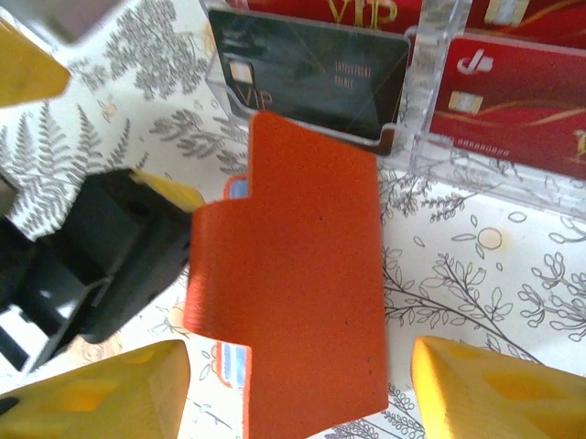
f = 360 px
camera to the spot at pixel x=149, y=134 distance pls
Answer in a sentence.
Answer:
In this image, the depth of the spot at pixel x=149, y=134 is roughly 8.1 inches.
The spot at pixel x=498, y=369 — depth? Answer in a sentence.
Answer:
In camera coordinates, the spot at pixel x=498, y=369 has a depth of 2.8 inches.
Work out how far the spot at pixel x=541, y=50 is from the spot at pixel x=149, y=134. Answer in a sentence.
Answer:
The Euclidean distance from the spot at pixel x=541, y=50 to the spot at pixel x=149, y=134 measures 7.4 inches.
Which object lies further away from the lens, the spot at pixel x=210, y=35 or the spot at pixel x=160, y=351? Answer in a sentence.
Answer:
Between the spot at pixel x=210, y=35 and the spot at pixel x=160, y=351, the greater distance from the camera belongs to the spot at pixel x=210, y=35.
